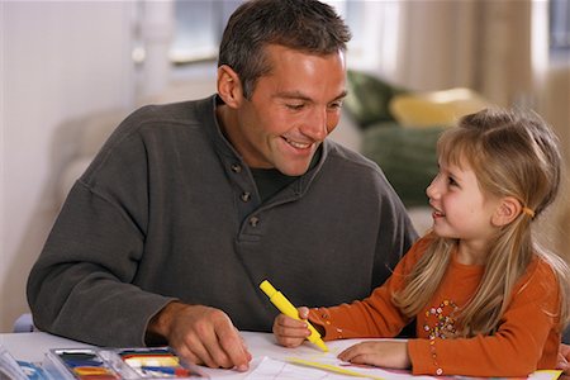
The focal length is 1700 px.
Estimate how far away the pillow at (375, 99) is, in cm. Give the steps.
Opposite edges: (348, 91), (407, 91)
Real span: about 24.8 cm
Span in pixels = 407 - 348 = 59 px
Depth = focal length * real span / span in pixels = 1700 * 24.8 / 59 = 714.6 cm
